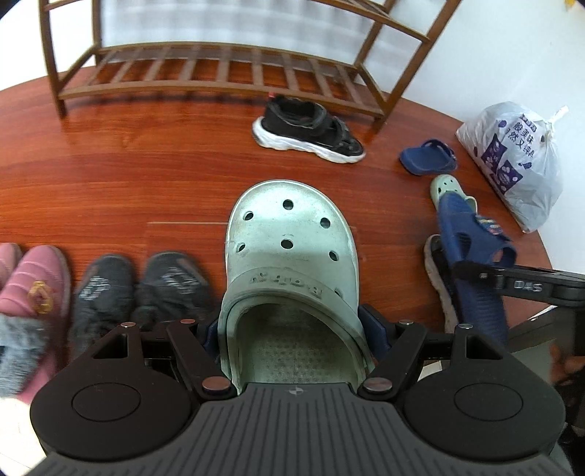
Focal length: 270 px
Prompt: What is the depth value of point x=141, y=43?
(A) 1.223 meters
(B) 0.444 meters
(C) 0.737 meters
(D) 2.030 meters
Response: (B)

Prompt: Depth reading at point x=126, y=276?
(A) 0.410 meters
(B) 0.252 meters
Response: (B)

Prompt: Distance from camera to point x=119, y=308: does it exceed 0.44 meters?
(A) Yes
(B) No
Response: (B)

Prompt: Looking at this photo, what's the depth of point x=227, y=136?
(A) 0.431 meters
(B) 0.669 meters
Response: (A)

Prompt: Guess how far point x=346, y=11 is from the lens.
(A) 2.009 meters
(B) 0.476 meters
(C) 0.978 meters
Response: (B)

